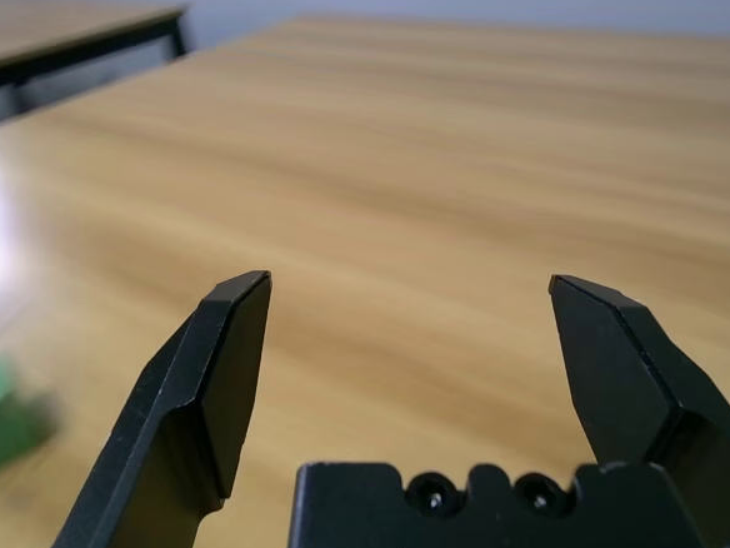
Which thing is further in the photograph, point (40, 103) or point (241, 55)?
point (40, 103)

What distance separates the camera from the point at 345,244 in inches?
16.26

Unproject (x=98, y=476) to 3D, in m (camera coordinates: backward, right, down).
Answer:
(-0.068, -0.036, 0.028)

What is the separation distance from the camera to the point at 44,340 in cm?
34.9

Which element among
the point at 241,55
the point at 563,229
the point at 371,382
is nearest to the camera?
the point at 371,382

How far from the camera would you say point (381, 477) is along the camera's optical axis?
0.063 metres

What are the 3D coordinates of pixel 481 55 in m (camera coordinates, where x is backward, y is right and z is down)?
(-0.785, 0.188, -0.350)

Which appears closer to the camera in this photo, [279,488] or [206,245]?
[279,488]

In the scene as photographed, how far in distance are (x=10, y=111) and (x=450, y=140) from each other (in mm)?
1811

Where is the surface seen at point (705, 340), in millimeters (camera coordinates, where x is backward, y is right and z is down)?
(-284, 197, 39)

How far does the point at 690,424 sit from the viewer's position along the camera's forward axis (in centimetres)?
7.9

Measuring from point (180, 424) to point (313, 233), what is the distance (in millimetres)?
360

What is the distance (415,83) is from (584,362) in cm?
67.7

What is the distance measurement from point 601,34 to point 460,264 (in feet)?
1.911

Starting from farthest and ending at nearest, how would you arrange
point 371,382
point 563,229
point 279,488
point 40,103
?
point 40,103
point 563,229
point 371,382
point 279,488

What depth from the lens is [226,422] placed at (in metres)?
0.094

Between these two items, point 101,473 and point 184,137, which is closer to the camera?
point 101,473

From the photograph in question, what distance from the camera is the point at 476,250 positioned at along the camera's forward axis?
0.383 meters

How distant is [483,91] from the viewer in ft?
2.190

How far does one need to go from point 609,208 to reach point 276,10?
39.30 inches

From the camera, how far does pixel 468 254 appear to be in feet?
1.245

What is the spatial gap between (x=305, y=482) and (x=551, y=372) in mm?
246

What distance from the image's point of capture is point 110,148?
2.061ft
